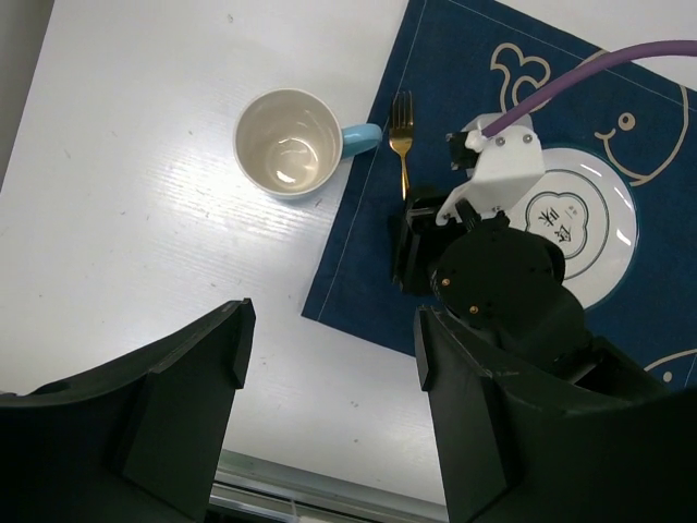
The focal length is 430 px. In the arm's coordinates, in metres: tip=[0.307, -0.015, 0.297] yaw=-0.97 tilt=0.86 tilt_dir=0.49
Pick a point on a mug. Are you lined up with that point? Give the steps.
Mug: at (291, 142)
Going straight down, the gripper lands at: (310, 272)
Gap right in the picture ≈ -0.019 m
Gap up in the picture ≈ 0.128 m
Picture right, in the arm's axes = (cos(yaw), sin(yaw)) = (cos(-0.97), sin(-0.97)) = (0.565, -0.825)
Picture up, in the arm's axes = (-sin(yaw), cos(yaw)) = (0.825, 0.565)
Move = gap right · picture right + gap up · picture up = -0.019 · (0.565, -0.825) + 0.128 · (0.825, 0.565) = (0.095, 0.088) m
Goal = tip + move = (0.307, -0.015) + (0.095, 0.088) = (0.402, 0.073) m
Distance to move = √(0.095² + 0.088²) = 0.129 m
Lined up (within 0.02 m)? 0.129 ≥ 0.02, so no
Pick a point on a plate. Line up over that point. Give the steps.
Plate: at (579, 206)
Going straight down, the gripper lands at: (310, 272)
Gap right in the picture ≈ 0.285 m
Gap up in the picture ≈ 0.070 m
Picture right, in the arm's axes = (cos(yaw), sin(yaw)) = (cos(-0.97), sin(-0.97)) = (0.565, -0.825)
Picture up, in the arm's axes = (-sin(yaw), cos(yaw)) = (0.825, 0.565)
Move = gap right · picture right + gap up · picture up = 0.285 · (0.565, -0.825) + 0.070 · (0.825, 0.565) = (0.219, -0.196) m
Goal = tip + move = (0.307, -0.015) + (0.219, -0.196) = (0.526, -0.211) m
Distance to move = √(0.219² + (-0.196)²) = 0.294 m
Lined up before the move (within 0.02 m)? 0.294 ≥ 0.02, so no
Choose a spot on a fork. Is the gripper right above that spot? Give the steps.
Fork: at (403, 106)
Going straight down, the gripper lands at: (310, 272)
Gap right in the picture ≈ 0.093 m
Gap up in the picture ≈ 0.167 m
Picture right, in the arm's axes = (cos(yaw), sin(yaw)) = (cos(-0.97), sin(-0.97)) = (0.565, -0.825)
Picture up, in the arm's axes = (-sin(yaw), cos(yaw)) = (0.825, 0.565)
Move = gap right · picture right + gap up · picture up = 0.093 · (0.565, -0.825) + 0.167 · (0.825, 0.565) = (0.190, 0.018) m
Goal = tip + move = (0.307, -0.015) + (0.190, 0.018) = (0.497, 0.003) m
Distance to move = √(0.190² + 0.018²) = 0.191 m
Lined up (within 0.02 m)? 0.191 ≥ 0.02, so no
